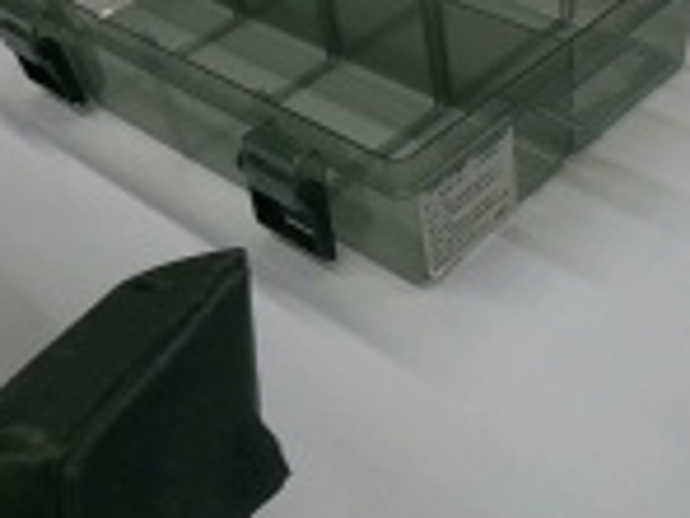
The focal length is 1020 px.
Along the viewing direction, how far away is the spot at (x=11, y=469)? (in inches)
2.6 in
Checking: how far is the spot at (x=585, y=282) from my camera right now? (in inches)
9.9 in
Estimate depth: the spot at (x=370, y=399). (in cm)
23.7 cm
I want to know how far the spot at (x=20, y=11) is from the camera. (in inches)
12.9 in
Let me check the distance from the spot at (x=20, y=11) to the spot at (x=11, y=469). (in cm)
28.4 cm
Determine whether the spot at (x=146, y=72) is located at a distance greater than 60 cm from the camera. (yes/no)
No
